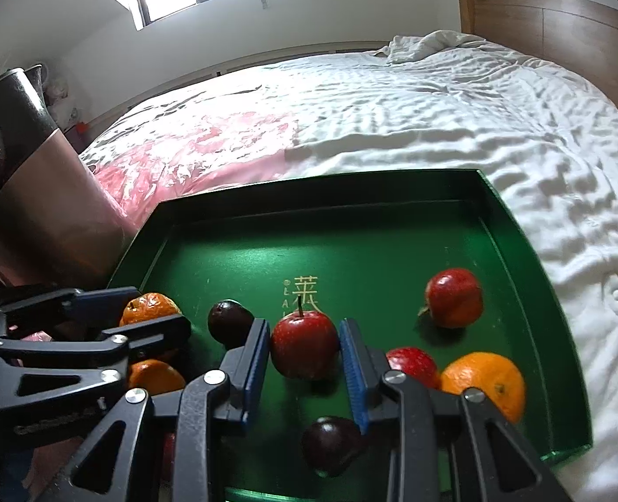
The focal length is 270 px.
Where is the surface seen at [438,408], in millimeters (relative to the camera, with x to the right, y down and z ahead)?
(39, 47, 64)

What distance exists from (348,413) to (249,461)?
56 mm

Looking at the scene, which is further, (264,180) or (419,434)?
(264,180)

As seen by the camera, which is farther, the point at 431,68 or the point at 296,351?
the point at 431,68

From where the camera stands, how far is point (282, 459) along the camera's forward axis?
10.1 cm

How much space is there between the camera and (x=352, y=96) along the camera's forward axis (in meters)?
0.46

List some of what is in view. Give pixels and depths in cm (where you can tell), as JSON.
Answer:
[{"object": "stemmed red apple", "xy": [305, 344], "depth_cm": 10.9}, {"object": "lone orange", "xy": [485, 385]}]

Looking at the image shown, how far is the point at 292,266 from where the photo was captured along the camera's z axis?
0.19m

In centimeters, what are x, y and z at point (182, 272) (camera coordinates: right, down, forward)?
(-10.3, 1.8, 20.4)

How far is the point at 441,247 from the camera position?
180mm

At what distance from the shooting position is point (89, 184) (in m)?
0.17

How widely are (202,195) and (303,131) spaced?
18.9 centimetres

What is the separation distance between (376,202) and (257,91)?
0.59 m

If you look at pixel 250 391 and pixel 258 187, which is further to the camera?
pixel 258 187

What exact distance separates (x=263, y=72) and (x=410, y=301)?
1.14 m

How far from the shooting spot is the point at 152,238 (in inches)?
8.82

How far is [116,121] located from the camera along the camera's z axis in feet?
3.29

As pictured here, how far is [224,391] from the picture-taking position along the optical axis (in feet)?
0.24
